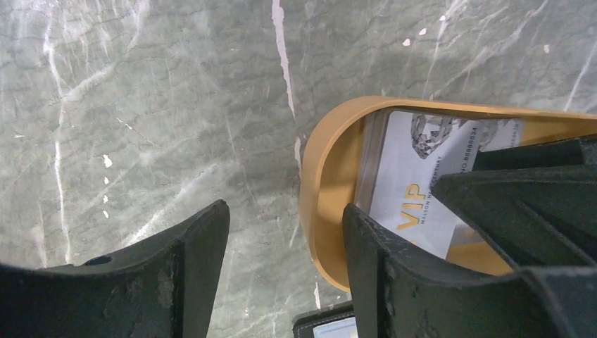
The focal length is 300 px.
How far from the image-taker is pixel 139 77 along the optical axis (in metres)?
0.15

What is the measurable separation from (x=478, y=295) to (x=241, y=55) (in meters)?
0.15

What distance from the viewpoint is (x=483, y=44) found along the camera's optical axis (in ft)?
0.58

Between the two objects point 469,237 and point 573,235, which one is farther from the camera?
point 469,237

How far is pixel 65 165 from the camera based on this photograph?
155mm

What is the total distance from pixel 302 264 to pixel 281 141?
0.08 meters

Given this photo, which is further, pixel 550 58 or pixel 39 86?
pixel 550 58

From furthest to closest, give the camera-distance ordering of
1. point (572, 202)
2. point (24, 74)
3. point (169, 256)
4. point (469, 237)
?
point (469, 237)
point (24, 74)
point (572, 202)
point (169, 256)

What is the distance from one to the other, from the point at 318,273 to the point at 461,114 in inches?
5.10

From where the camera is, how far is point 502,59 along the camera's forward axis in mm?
181

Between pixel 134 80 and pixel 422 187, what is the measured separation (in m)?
0.16

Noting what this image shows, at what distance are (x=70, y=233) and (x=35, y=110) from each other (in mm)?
67

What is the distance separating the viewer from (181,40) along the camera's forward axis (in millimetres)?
148

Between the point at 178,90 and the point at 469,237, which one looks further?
the point at 469,237

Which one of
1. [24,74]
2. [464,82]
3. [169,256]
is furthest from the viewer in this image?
[464,82]

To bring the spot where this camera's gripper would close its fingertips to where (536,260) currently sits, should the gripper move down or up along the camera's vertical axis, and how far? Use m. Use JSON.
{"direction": "down", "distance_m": 0.021}

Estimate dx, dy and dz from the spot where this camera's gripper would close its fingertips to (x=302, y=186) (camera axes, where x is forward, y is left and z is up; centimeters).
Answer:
(1.7, -0.9, 0.9)

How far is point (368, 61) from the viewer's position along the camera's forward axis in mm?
167

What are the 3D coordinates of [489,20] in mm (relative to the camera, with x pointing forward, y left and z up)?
(172, -110, 86)

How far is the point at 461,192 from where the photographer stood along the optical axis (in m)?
0.14

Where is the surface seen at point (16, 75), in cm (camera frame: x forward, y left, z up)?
(14.0, 13.1, 4.4)

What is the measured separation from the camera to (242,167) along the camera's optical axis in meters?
0.17

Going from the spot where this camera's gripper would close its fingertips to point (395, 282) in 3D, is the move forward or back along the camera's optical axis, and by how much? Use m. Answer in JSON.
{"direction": "back", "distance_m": 0.081}

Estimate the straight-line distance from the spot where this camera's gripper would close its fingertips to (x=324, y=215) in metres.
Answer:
0.04

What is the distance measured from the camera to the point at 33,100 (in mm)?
144

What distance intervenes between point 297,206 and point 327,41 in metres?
0.10

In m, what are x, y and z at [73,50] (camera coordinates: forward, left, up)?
(0.141, 0.105, 0.056)
